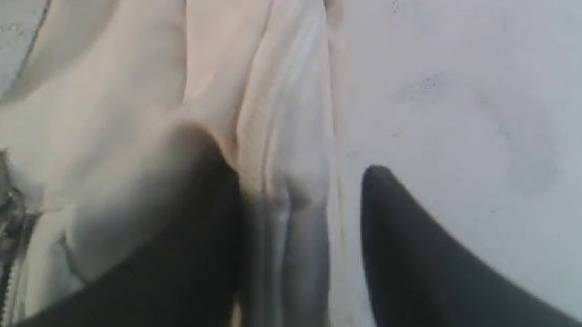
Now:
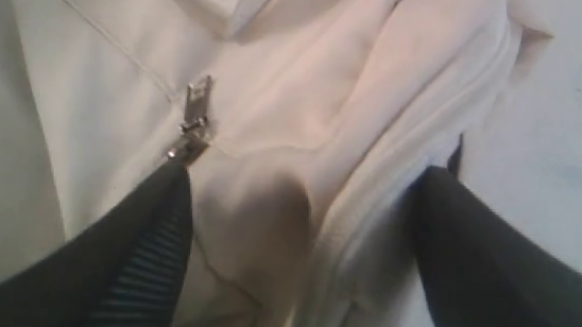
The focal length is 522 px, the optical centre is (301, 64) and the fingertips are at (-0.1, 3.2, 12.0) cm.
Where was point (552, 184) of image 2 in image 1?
[421, 102]
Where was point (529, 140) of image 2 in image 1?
[382, 76]
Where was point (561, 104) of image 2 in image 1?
[387, 30]
